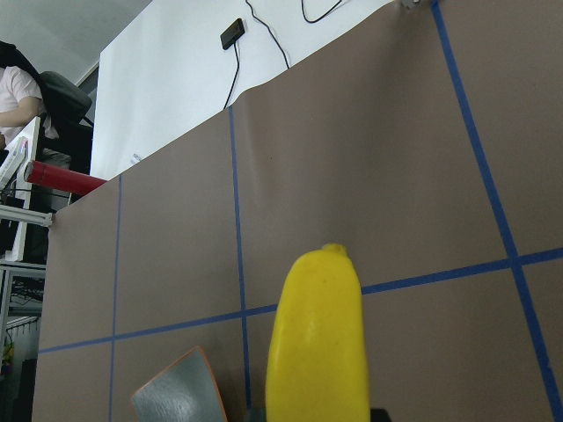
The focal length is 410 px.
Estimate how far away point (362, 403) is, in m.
0.137
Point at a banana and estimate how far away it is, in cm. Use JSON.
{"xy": [318, 378], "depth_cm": 13.6}
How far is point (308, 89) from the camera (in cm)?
67.0
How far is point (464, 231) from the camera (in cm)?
46.7
